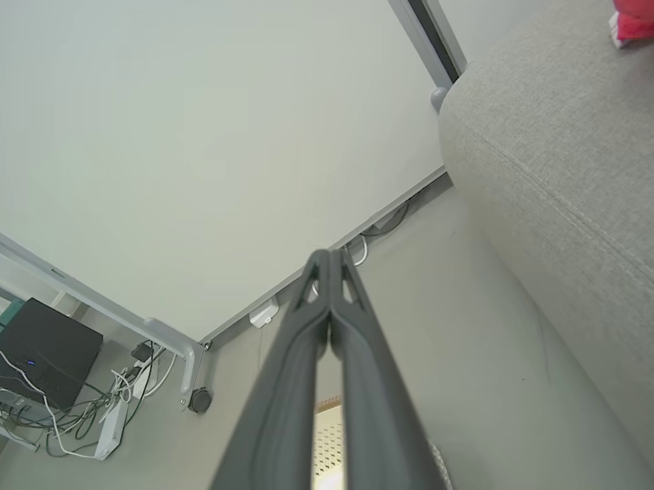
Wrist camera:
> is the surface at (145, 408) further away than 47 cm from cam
Yes.
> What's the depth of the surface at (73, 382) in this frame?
About 172.3 cm.
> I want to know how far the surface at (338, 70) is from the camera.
About 64.1 cm.
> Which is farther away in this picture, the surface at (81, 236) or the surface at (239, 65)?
The surface at (81, 236).
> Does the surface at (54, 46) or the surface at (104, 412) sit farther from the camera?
The surface at (104, 412).
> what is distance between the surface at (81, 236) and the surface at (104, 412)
About 97.4 cm.
